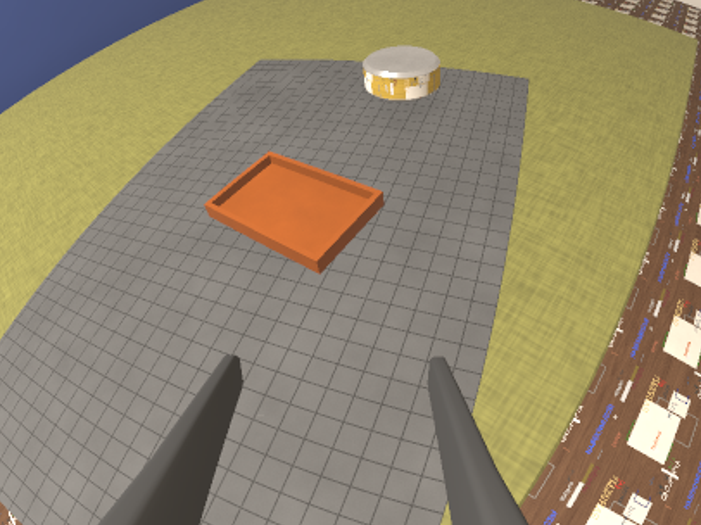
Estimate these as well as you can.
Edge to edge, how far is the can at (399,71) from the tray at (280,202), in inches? 5.5
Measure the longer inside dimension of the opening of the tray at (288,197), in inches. 4.5
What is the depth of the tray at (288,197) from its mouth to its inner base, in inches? 0.4
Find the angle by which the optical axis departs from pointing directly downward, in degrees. 41
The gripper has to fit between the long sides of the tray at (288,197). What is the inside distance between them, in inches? 2.8
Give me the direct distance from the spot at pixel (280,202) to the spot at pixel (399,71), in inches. 7.7
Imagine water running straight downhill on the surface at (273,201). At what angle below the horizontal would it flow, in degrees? 0
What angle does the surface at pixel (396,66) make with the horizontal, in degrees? 2
